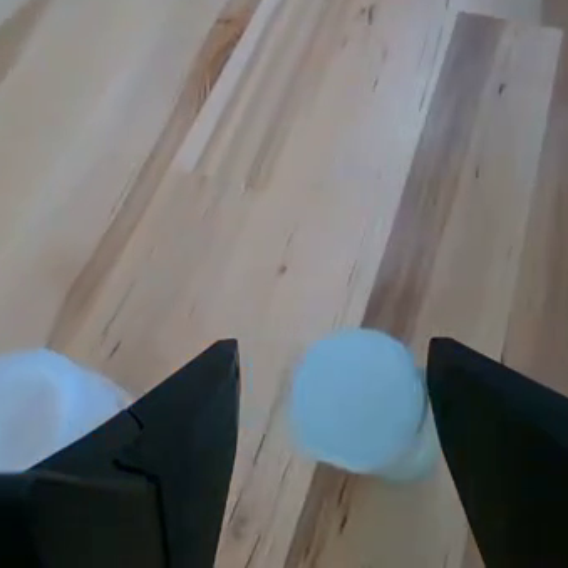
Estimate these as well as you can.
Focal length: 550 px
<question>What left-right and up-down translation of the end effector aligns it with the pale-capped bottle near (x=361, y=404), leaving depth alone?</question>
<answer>0.4 cm to the right and 0.6 cm down</answer>
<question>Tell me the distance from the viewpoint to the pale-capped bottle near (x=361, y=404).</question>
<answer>10.6 cm</answer>
